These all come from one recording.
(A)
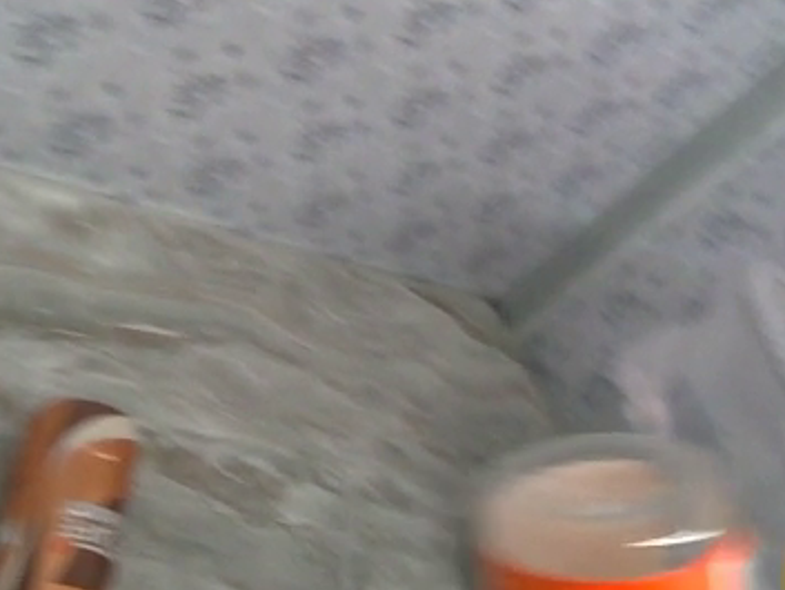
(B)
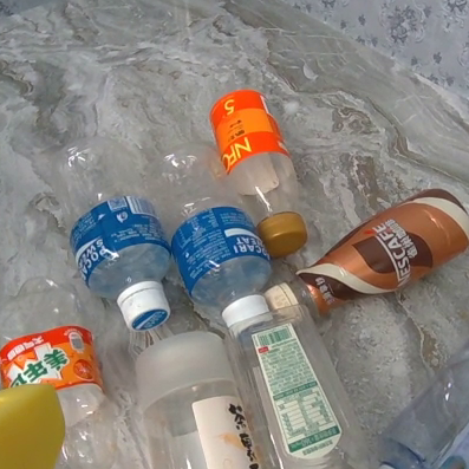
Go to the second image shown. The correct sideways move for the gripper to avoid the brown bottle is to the left.
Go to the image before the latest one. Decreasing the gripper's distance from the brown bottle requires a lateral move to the left.
